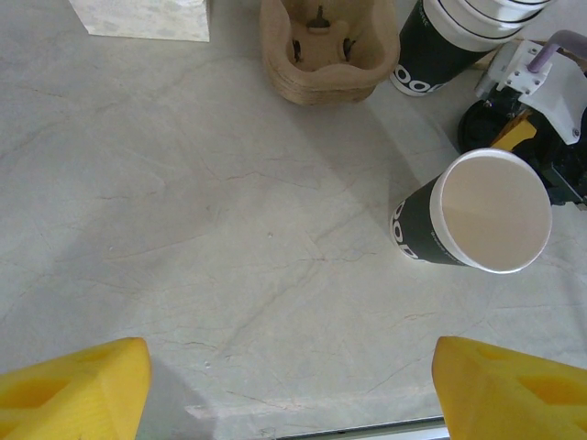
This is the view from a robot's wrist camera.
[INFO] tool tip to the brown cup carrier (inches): 11.9
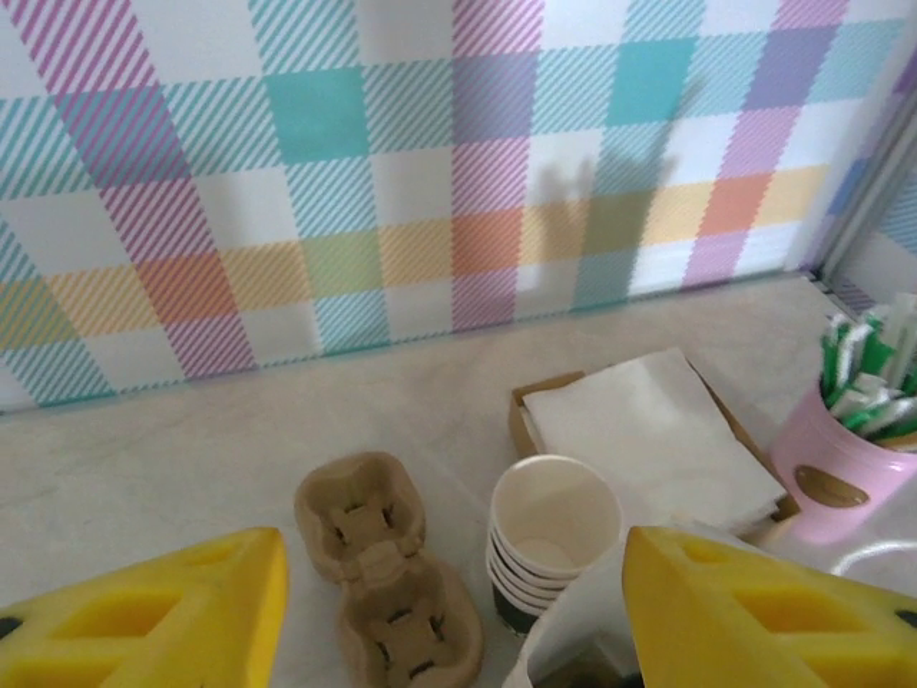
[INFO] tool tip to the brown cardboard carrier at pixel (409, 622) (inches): 16.7
